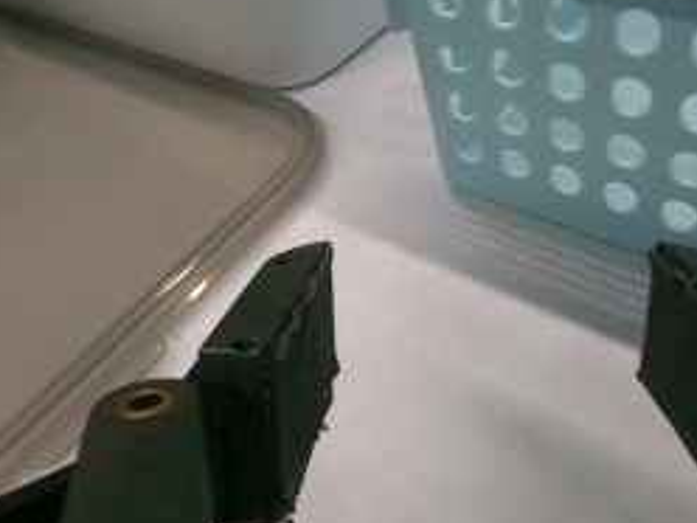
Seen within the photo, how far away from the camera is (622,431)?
0.13 m

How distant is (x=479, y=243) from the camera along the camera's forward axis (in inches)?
6.91

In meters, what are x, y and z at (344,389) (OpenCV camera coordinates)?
(0.000, 0.032, 0.156)

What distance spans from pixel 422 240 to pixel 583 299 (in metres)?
0.05

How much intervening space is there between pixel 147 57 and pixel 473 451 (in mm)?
226

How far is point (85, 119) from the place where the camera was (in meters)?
0.27

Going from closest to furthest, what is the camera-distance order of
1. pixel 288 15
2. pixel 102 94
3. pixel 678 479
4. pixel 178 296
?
pixel 678 479, pixel 178 296, pixel 288 15, pixel 102 94

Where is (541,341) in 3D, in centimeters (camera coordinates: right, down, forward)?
(4.9, 2.0, 15.0)

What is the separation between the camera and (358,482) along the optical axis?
0.14 m

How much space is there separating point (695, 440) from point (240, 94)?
0.21m

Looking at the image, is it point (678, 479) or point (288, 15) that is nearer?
point (678, 479)

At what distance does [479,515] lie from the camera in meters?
0.13

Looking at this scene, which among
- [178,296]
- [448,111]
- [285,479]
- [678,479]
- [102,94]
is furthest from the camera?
[102,94]

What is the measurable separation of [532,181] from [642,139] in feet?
0.12

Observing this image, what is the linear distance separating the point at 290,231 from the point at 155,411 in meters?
0.13

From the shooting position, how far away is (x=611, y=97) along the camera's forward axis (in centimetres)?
12.5

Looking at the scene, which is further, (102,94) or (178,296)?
(102,94)

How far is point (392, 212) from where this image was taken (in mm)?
192

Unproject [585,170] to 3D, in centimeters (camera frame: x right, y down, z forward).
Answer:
(5.9, -2.3, 14.6)

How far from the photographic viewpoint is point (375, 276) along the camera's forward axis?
177mm

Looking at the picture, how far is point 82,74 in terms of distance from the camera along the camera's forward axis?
293mm

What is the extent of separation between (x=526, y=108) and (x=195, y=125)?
0.14 metres

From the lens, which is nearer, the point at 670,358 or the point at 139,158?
the point at 670,358
